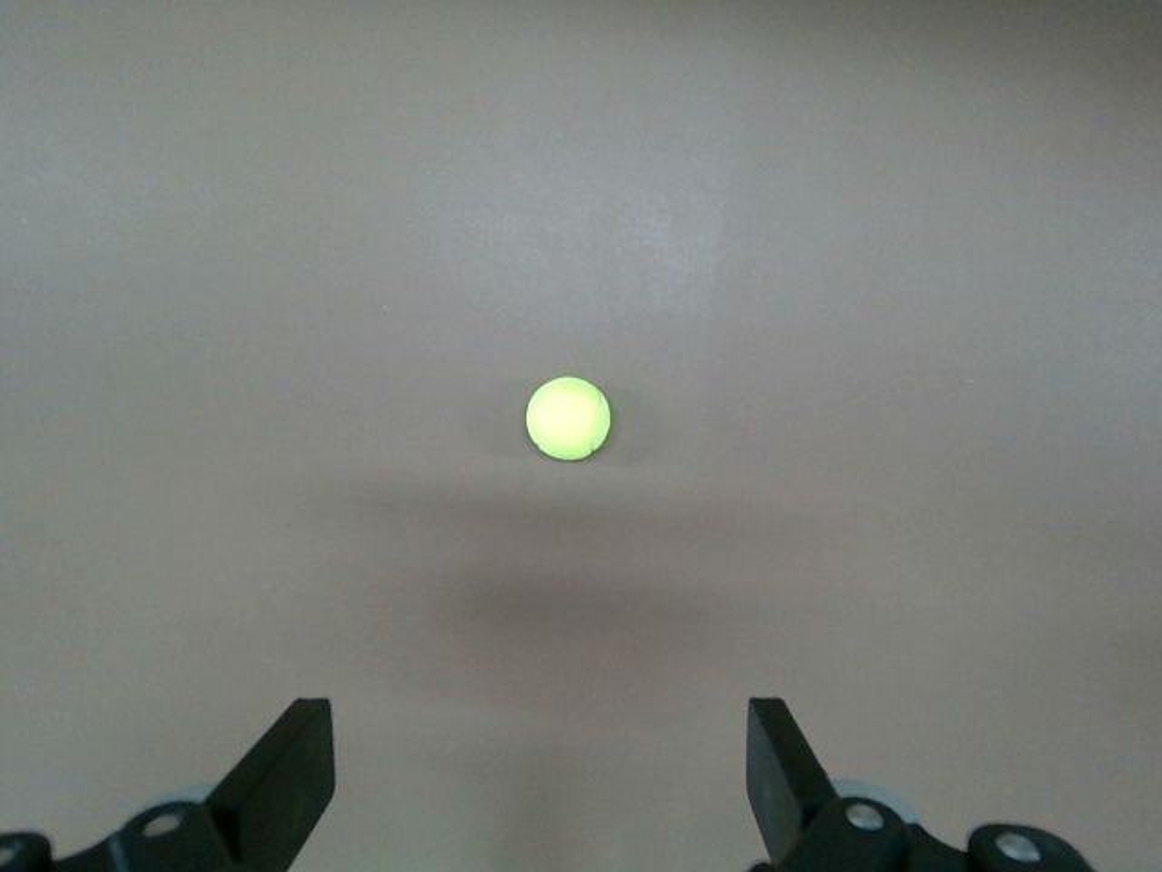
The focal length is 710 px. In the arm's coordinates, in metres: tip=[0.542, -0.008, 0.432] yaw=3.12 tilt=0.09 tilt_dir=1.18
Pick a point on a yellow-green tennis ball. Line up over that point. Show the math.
Yellow-green tennis ball: at (567, 418)
Going straight down, the gripper lands at: (588, 440)
Offset right in the image ≈ -0.016 m
Offset up in the image ≈ 0.018 m
Image right, in the arm's axes = (cos(yaw), sin(yaw)) = (cos(3.12), sin(3.12)) = (-1.000, 0.022)
Image up, in the arm's axes = (-sin(yaw), cos(yaw)) = (-0.022, -1.000)
Move = offset right * image right + offset up * image up = -0.016 * (-1.000, 0.022) + 0.018 * (-0.022, -1.000) = (0.016, -0.018) m
New position = tip + move = (0.542, -0.008) + (0.016, -0.018) = (0.558, -0.026) m
Distance to move = sqrt(0.016^2 + (-0.018)^2) = 0.024 m
Lined up to begin with (within 0.02 m)? 0.024 >= 0.02, so no
